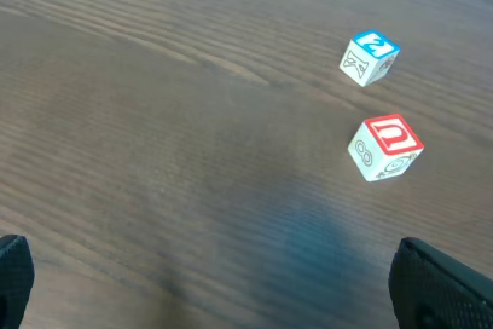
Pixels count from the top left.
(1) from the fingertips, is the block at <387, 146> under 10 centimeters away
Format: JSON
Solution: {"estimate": false}
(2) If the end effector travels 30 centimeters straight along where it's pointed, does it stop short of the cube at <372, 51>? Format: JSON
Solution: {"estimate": false}
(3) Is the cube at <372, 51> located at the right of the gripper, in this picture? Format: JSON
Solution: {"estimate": true}
